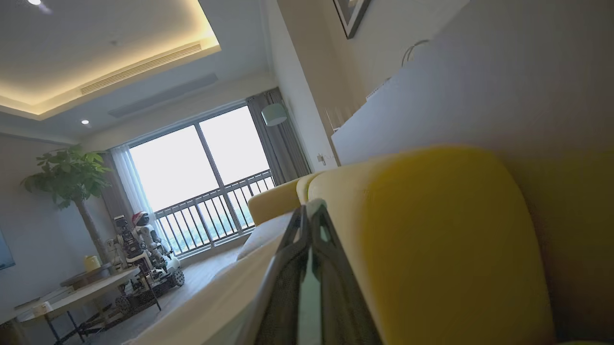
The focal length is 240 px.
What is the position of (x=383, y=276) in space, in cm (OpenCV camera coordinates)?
(13.1, 18.3, 41.1)

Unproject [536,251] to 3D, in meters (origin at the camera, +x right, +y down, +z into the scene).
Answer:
(0.378, 0.133, 0.378)

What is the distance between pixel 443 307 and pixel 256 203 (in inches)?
87.77

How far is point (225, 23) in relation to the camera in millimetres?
2074

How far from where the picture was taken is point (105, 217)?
268.4 centimetres

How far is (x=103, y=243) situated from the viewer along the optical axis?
2.477 meters

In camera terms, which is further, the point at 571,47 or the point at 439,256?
the point at 439,256

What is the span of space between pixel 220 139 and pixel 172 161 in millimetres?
694

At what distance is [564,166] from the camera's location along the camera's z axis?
32.6cm

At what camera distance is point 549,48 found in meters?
0.294

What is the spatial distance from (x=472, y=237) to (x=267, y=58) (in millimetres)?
2952

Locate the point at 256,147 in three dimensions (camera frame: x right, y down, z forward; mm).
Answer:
(-698, -324, 3281)

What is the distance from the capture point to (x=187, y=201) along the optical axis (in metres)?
3.191

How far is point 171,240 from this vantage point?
10.454 feet

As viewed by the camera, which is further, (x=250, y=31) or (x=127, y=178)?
(x=127, y=178)

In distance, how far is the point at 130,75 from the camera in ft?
7.376

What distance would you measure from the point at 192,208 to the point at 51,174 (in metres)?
1.453

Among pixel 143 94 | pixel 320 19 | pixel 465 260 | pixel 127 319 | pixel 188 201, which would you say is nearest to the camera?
pixel 465 260

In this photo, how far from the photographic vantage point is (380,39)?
104.2 cm

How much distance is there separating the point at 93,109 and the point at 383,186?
3229 millimetres

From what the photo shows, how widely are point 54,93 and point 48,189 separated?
937 millimetres

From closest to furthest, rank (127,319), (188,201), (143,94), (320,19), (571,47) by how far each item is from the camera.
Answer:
(571,47) < (320,19) < (127,319) < (143,94) < (188,201)

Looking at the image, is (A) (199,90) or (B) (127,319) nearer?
(B) (127,319)
